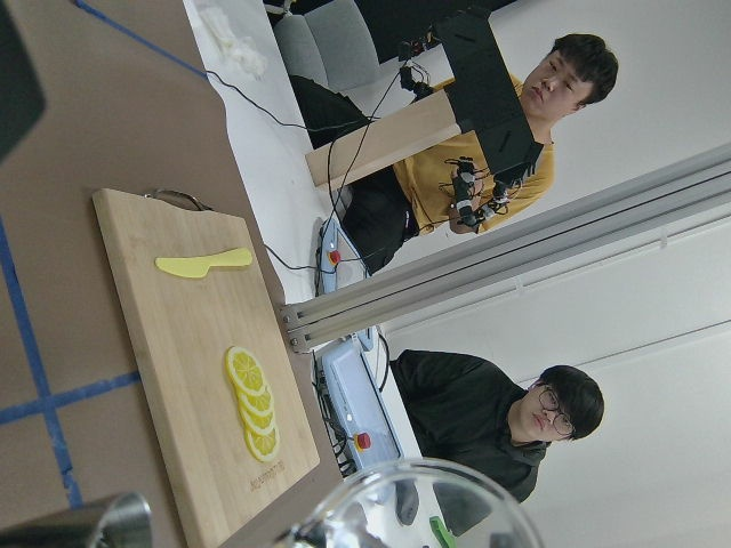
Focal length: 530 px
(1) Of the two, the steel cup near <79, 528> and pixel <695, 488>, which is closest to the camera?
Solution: steel cup near <79, 528>
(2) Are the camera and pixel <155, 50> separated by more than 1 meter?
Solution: no
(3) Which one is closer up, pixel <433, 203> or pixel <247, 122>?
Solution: pixel <247, 122>
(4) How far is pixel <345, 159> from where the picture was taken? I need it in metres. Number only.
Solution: 1.37
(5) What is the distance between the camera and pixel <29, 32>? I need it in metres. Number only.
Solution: 0.48
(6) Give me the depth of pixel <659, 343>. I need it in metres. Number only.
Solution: 2.34
